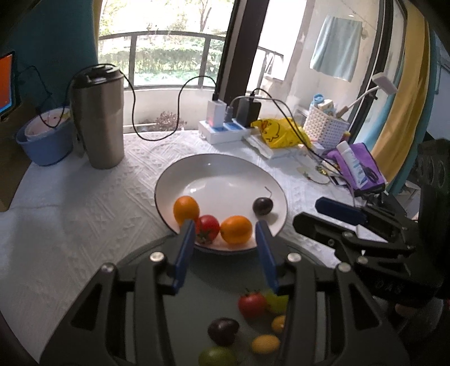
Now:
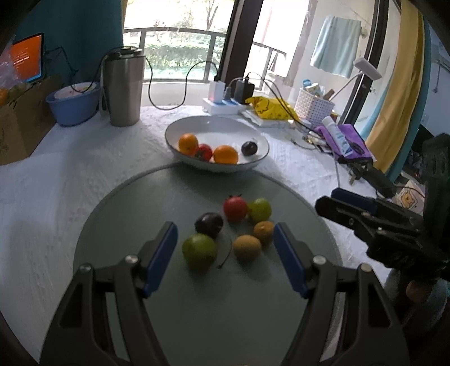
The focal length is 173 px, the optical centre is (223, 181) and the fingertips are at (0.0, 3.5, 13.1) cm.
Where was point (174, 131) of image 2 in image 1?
[167, 187]
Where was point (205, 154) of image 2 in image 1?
[210, 233]
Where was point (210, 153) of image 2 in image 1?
[217, 227]
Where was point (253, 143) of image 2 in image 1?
[269, 200]
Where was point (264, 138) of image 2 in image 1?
[277, 180]
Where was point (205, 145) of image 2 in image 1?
[209, 218]
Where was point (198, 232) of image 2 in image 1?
[214, 342]
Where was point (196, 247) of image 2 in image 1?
[214, 363]
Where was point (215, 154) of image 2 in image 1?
[223, 230]
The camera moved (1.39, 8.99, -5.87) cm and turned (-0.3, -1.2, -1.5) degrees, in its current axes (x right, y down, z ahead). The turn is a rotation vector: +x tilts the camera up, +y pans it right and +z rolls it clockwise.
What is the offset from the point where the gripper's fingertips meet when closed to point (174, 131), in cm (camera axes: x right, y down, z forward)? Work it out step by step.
Match in image 1: (167, 187)
Lens distortion: small
Corrected for the turn = (167, 187) rotated by (0.3, 1.2, 1.5) degrees = (171, 185)
Disparity in y = 185 - 131 = 54 px
Pixels from centre = 185 - 181 = 4 px
Depth = (focal length * move down - pixels from centre * move ahead) / disparity = (173 * 8.99 - 4 * (-5.87)) / 54 = (1555.27 - (-23.48)) / 54 = 1578.75 / 54 = 29.2 cm
Right of the camera ~ -8.8 cm
Down from the camera ~ -9.0 cm
From the fingertips = (right, down, depth) - fingertips = (-8.8, -9.0, 29.2) - (0.0, 3.5, 13.1) = (-8.8, -12.5, 16.1) cm
Between the fingers? no
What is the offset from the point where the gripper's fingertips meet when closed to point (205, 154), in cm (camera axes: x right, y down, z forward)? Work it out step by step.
Match in image 1: (210, 233)
Lens distortion: small
Corrected for the turn = (210, 233) rotated by (0.3, 1.2, 1.5) degrees = (212, 232)
Disparity in y = 232 - 154 = 78 px
Pixels from centre = 232 - 181 = 51 px
Depth = (focal length * move down - pixels from centre * move ahead) / disparity = (173 * 8.99 - 51 * (-5.87)) / 78 = (1555.27 - (-299.37)) / 78 = 1854.64 / 78 = 23.8 cm
Right of the camera = (x - centre x) * depth / focal length = (205 - 223) * 23.8 / 173 = -2.5 cm
Down from the camera = (y - centre y) * depth / focal length = (154 - 181) * 23.8 / 173 = -3.7 cm
From the fingertips = (right, down, depth) - fingertips = (-2.5, -3.7, 23.8) - (0.0, 3.5, 13.1) = (-2.5, -7.2, 10.7) cm
Between the fingers? no
